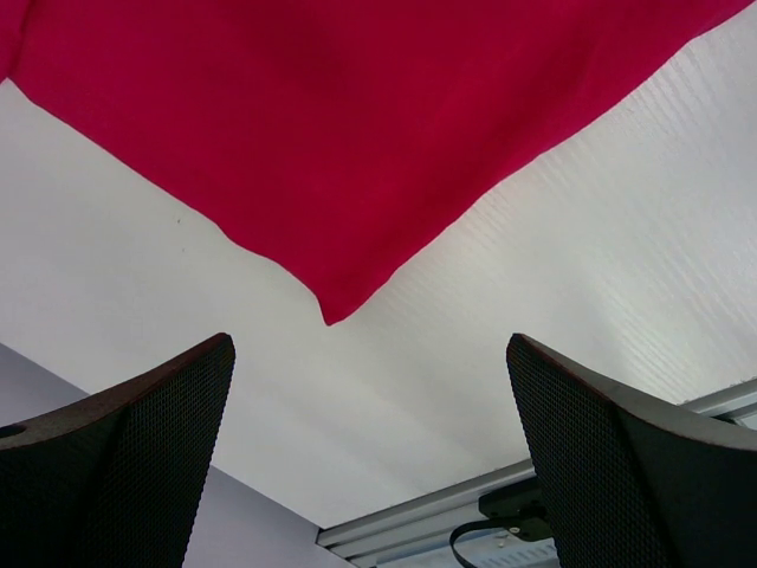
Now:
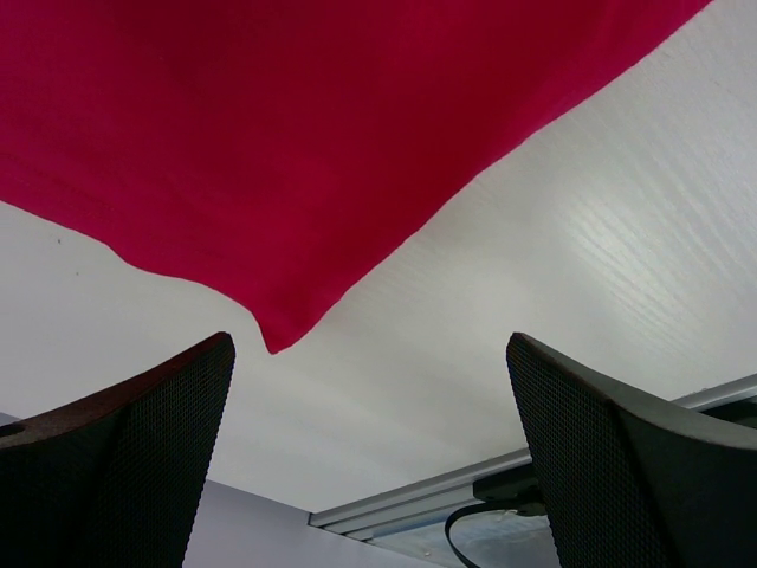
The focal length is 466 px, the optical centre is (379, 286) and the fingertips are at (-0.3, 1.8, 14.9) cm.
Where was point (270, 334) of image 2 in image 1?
[327, 308]
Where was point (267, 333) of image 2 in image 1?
[325, 307]
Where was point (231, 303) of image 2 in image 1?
[296, 283]
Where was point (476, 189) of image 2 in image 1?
[497, 204]
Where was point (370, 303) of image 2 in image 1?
[400, 302]
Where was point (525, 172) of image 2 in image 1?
[536, 192]
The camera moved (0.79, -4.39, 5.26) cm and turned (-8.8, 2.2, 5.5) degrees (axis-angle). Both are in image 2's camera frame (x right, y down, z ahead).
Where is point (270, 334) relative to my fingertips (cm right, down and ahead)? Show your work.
In image 1: (327, 308)
Lens distortion: small
Corrected for the turn = (327, 308) rotated by (8.8, -2.2, -5.5) degrees = (307, 242)
Disparity in y = 242 − 334 = -92 px
Pixels from centre = 242 − 286 = -44 px
Depth = (focal length × move down − pixels from centre × move ahead) / disparity = (466 × (-4.39) − (-44) × 5.26) / (-92) = (-2045.74 − (-231.44)) / (-92) = -1814.3 / (-92) = 19.7 cm
Right of the camera = (x − centre x) × depth / focal length = (270 − 379) × 19.7 / 466 = -4.6 cm
Down from the camera = (y − centre y) × depth / focal length = (334 − 286) × 19.7 / 466 = 2.0 cm
From the fingertips = (right, down, depth) − fingertips = (-4.6, 2.0, 19.7) − (-0.3, 1.8, 14.9) = (-4.3, 0.2, 4.8) cm
Would closing now pinch that exact spot? no
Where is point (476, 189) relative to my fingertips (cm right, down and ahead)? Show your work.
In image 1: (497, 204)
Lens distortion: small
Corrected for the turn = (497, 204) rotated by (8.8, -2.2, -5.5) degrees = (470, 118)
Disparity in y = 118 − 189 = -71 px
Pixels from centre = 118 − 286 = -168 px
Depth = (focal length × move down − pixels from centre × move ahead) / disparity = (466 × (-4.39) − (-168) × 5.26) / (-71) = (-2045.74 − (-883.68)) / (-71) = -1162.06 / (-71) = 16.4 cm
Right of the camera = (x − centre x) × depth / focal length = (476 − 379) × 16.4 / 466 = 3.4 cm
Down from the camera = (y − centre y) × depth / focal length = (189 − 286) × 16.4 / 466 = -3.4 cm
From the fingertips = (right, down, depth) − fingertips = (3.4, -3.4, 16.4) − (-0.3, 1.8, 14.9) = (3.7, -5.2, 1.5) cm
Would closing now pinch that exact spot? no
